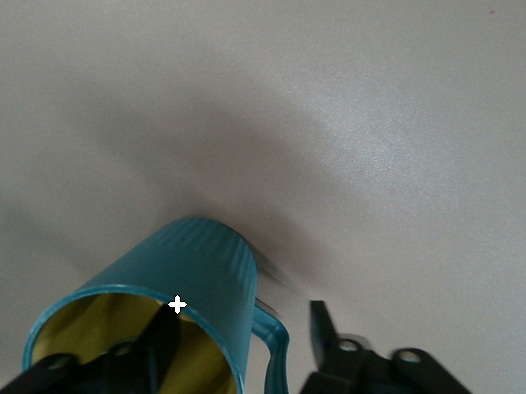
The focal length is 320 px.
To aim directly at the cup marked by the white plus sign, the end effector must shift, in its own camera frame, up.
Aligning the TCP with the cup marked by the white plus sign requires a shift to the left.
